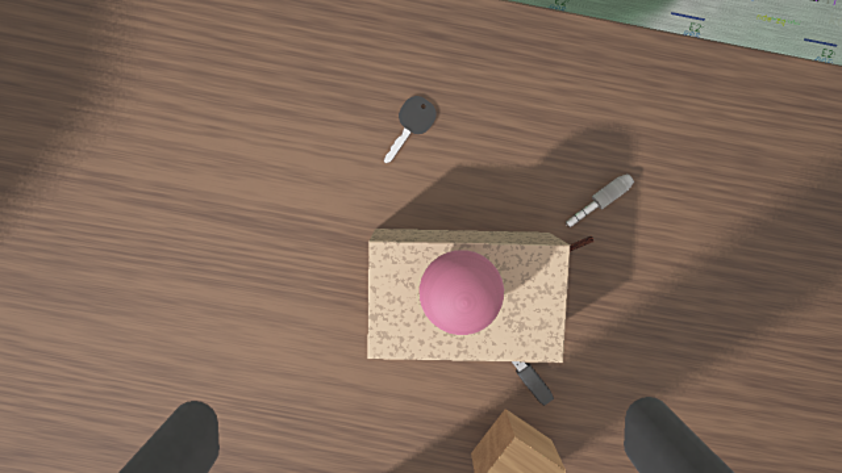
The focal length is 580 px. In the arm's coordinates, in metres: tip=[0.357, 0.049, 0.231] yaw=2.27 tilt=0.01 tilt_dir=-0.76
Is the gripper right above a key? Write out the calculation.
Key: pixel (413, 121)
Spot straight below the gripper: (418, 246)
Error right in the picture ~ -0.004 m
Error up in the picture ~ 0.091 m
Picture right, in the arm's axes = (cos(yaw), sin(yaw)) = (cos(2.27), sin(2.27)) = (-0.644, 0.765)
Picture up, in the arm's axes = (-sin(yaw), cos(yaw)) = (-0.765, -0.644)
Move = error right * picture right + error up * picture up = -0.004 * (-0.644, 0.765) + 0.091 * (-0.765, -0.644) = (-0.067, -0.062) m
Goal = tip + move = (0.357, 0.049) + (-0.067, -0.062) = (0.290, -0.013) m
Distance to move = sqrt((-0.067)**2 + (-0.062)**2) = 0.091 m
Lined up (within 0.02 m)? 0.091 >= 0.02, so no
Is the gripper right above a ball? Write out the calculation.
Ball: pixel (461, 292)
Spot straight below the gripper: (418, 246)
Error right in the picture ~ 0.026 m
Error up in the picture ~ -0.020 m
Picture right, in the arm's axes = (cos(yaw), sin(yaw)) = (cos(2.27), sin(2.27)) = (-0.644, 0.765)
Picture up, in the arm's axes = (-sin(yaw), cos(yaw)) = (-0.765, -0.644)
Move = error right * picture right + error up * picture up = 0.026 * (-0.644, 0.765) + (-0.020) * (-0.765, -0.644) = (-0.001, 0.033) m
Goal = tip + move = (0.357, 0.049) + (-0.001, 0.033) = (0.356, 0.082) m
Distance to move = sqrt((-0.001)**2 + 0.033**2) = 0.033 m
Lined up (within 0.02 m)? 0.033 >= 0.02, so no
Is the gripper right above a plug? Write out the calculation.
Plug: pixel (603, 197)
Spot straight below the gripper: (418, 246)
Error right in the picture ~ 0.147 m
Error up in the picture ~ 0.030 m
Picture right, in the arm's axes = (cos(yaw), sin(yaw)) = (cos(2.27), sin(2.27)) = (-0.644, 0.765)
Picture up, in the arm's axes = (-sin(yaw), cos(yaw)) = (-0.765, -0.644)
Move = error right * picture right + error up * picture up = 0.147 * (-0.644, 0.765) + 0.030 * (-0.765, -0.644) = (-0.118, 0.093) m
Goal = tip + move = (0.357, 0.049) + (-0.118, 0.093) = (0.239, 0.142) m
Distance to move = sqrt((-0.118)**2 + 0.093**2) = 0.150 m
Lined up (within 0.02 m)? 0.150 >= 0.02, so no
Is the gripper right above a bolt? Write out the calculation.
Bolt: pixel (582, 243)
Spot straight below the gripper: (418, 246)
Error right in the picture ~ 0.133 m
Error up in the picture ~ -0.008 m
Picture right, in the arm's axes = (cos(yaw), sin(yaw)) = (cos(2.27), sin(2.27)) = (-0.644, 0.765)
Picture up, in the arm's axes = (-sin(yaw), cos(yaw)) = (-0.765, -0.644)
Move = error right * picture right + error up * picture up = 0.133 * (-0.644, 0.765) + (-0.008) * (-0.765, -0.644) = (-0.080, 0.107) m
Goal = tip + move = (0.357, 0.049) + (-0.080, 0.107) = (0.277, 0.156) m
Distance to move = sqrt((-0.080)**2 + 0.107**2) = 0.134 m
Lined up (within 0.02 m)? 0.134 >= 0.02, so no
